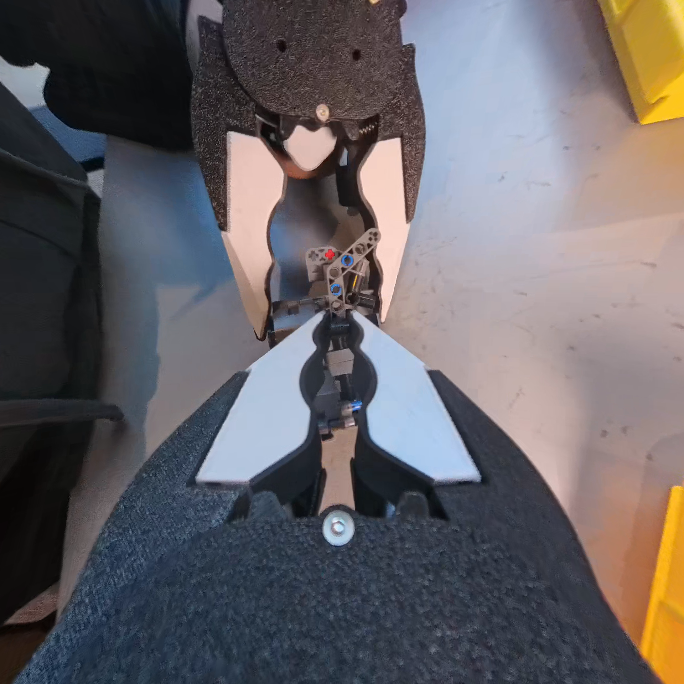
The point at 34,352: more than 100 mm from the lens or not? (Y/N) Y
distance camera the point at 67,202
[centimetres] 19.7 cm
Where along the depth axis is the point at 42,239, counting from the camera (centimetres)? 17.0 cm
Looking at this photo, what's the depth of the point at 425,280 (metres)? 0.203 m
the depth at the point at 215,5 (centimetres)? 13.9 cm
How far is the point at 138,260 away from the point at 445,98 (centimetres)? 27.0 cm
